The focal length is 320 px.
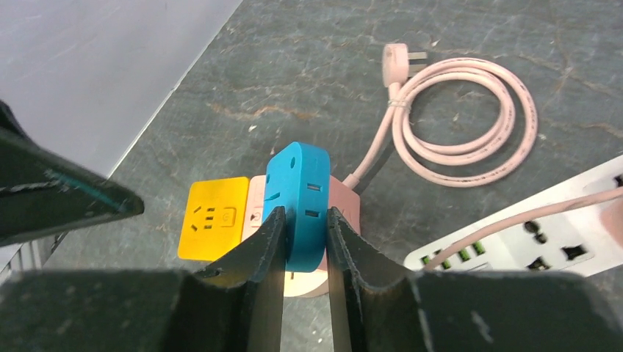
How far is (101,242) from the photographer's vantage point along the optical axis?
1.432 feet

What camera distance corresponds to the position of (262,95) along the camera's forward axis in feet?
1.224

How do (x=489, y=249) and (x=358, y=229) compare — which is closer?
(x=489, y=249)

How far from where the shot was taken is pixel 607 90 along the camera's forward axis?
21.1 centimetres

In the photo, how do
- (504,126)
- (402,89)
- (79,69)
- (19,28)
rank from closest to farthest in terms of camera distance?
(504,126)
(402,89)
(19,28)
(79,69)

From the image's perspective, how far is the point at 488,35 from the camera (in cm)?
26.3

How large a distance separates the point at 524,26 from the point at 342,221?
24.7 centimetres

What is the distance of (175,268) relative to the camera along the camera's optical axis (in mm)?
350

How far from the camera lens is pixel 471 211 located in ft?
0.744

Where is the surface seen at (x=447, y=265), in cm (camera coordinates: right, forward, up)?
(8.5, 19.7, -5.5)

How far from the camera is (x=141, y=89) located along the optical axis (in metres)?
0.515

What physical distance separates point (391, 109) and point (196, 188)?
17.0 centimetres

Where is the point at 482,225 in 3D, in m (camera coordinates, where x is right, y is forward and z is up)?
(0.113, 0.206, -0.032)

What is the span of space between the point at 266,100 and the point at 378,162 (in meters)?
0.163

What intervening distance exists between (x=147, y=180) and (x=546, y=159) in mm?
439

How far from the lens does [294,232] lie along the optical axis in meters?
0.137

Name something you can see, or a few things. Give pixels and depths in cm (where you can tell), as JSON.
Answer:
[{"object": "blue plug", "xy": [297, 182], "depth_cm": 14.7}, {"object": "coiled pink cable", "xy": [455, 125]}]

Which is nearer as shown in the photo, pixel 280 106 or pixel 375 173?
pixel 375 173
